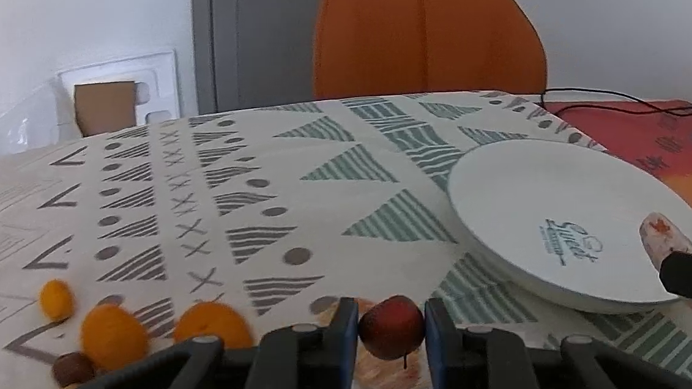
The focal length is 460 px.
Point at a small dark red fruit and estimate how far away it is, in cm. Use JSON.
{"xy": [391, 325], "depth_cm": 13.4}
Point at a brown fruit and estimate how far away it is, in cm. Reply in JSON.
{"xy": [73, 368], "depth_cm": 17.3}
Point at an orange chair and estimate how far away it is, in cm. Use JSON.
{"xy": [429, 32], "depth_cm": 83.4}
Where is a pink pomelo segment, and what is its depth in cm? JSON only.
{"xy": [393, 380], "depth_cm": 20.9}
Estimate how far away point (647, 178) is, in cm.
35.7
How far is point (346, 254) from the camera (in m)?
0.298
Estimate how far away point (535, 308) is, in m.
0.269
